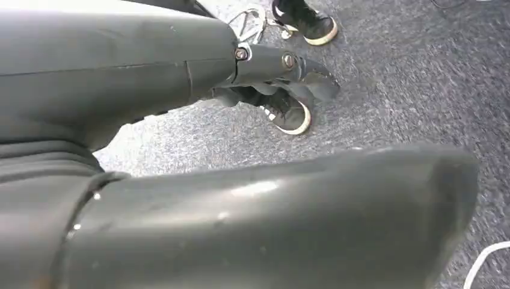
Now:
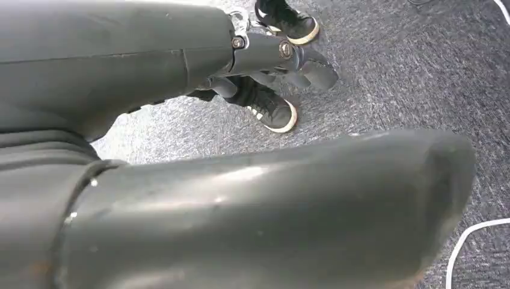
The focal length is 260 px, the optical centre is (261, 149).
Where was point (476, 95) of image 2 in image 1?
[504, 106]
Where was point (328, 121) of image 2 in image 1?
[343, 125]
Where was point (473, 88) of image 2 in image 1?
[500, 98]
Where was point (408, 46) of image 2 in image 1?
[431, 51]
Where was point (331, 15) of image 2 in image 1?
[351, 16]
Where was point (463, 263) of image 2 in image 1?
[482, 283]
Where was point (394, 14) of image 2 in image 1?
[418, 17]
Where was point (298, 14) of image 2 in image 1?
[317, 14]
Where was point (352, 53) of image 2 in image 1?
[370, 57]
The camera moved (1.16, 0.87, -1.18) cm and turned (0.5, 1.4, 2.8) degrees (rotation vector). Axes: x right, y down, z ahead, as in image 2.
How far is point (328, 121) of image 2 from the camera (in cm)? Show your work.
In image 1: (343, 125)
Lens distortion: small
Without the rotation = (343, 125) rotated by (-0.5, -1.4, -2.8) degrees = (335, 124)
Disparity in x = 335 - 328 = 7 px, too small to triangulate
Depth by eye ≈ 59.3 cm
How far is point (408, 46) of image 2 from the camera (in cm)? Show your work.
In image 1: (431, 51)
Lens distortion: small
Without the rotation = (431, 51) rotated by (-0.5, -1.4, -2.8) degrees = (417, 47)
Disparity in x = 417 - 408 = 9 px, too small to triangulate
Depth by eye ≈ 53.5 cm
